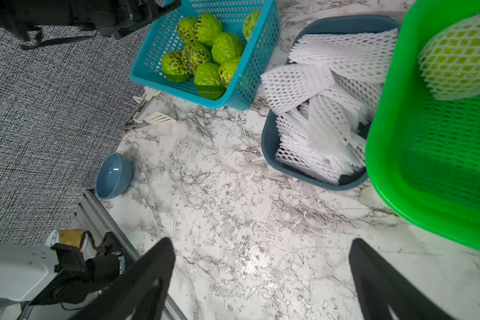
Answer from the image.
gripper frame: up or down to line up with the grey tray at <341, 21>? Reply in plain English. It's up.
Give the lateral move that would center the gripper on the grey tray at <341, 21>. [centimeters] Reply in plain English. Estimate: 11.9 centimetres to the right.
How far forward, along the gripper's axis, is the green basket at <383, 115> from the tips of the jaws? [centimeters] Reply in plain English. About 14.4 centimetres along the axis.
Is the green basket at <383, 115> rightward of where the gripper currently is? Yes
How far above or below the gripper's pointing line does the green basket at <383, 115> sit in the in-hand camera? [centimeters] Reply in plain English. Looks like 1.4 centimetres up.
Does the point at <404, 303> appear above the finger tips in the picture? No.
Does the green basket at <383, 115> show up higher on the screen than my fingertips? Yes.
